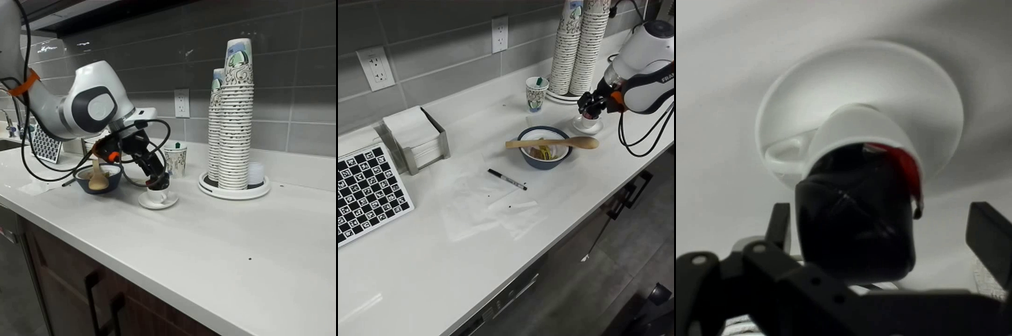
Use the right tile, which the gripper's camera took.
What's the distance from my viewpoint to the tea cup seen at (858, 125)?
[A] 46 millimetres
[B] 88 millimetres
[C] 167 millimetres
[C]

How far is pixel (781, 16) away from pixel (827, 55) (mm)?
29 millimetres.

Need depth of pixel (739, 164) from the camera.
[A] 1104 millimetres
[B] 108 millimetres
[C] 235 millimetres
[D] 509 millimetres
[C]

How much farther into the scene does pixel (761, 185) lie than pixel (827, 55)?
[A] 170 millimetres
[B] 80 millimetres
[B]

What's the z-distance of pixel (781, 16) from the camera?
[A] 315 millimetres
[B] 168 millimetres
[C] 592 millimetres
[B]

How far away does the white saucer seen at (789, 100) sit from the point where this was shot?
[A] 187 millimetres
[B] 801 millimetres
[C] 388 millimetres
[A]

